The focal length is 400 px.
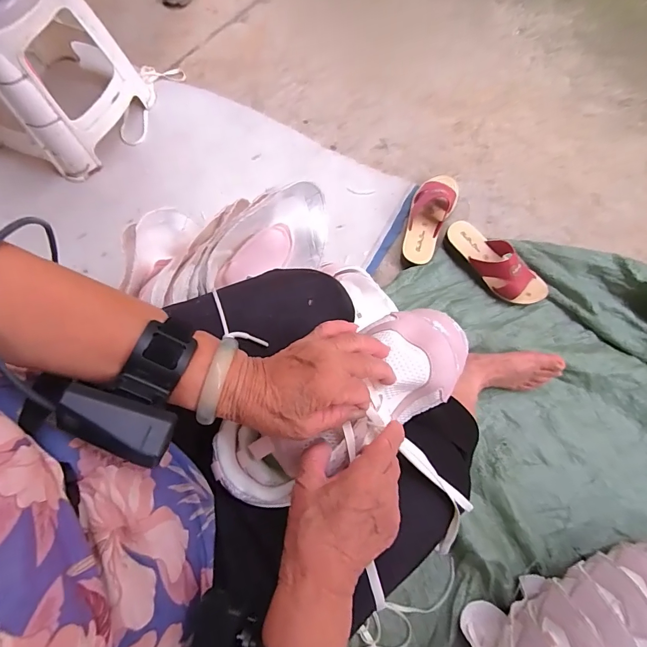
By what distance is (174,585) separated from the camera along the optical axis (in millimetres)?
271

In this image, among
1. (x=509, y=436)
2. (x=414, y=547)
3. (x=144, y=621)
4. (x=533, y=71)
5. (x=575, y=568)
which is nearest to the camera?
(x=144, y=621)

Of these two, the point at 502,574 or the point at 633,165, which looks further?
the point at 633,165

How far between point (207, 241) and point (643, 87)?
3.760ft

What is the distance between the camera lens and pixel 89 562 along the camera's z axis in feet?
0.716

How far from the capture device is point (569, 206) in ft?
2.835

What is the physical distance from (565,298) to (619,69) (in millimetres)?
675

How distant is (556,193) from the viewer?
878 millimetres

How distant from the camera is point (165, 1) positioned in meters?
1.006

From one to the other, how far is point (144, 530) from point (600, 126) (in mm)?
1191

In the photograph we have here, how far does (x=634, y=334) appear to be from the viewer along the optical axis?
2.489 feet

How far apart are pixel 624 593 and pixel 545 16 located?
1.297 meters

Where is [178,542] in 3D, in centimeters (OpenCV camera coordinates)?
(-10.7, 16.1, 29.2)

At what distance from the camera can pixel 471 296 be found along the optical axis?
31.09 inches

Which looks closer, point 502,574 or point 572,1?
point 502,574

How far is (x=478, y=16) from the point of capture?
3.400 ft

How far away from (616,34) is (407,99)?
0.616 meters

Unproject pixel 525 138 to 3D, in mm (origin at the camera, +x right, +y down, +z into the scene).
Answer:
(466, -427, 914)

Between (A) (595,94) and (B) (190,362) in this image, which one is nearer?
(B) (190,362)

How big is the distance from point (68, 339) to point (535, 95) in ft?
3.666

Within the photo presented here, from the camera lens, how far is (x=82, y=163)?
842 millimetres

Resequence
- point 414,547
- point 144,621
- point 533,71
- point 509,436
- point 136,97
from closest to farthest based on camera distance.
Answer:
point 144,621
point 414,547
point 509,436
point 136,97
point 533,71

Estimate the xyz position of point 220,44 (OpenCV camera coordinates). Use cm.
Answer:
(-25.4, -68.8, 97.7)
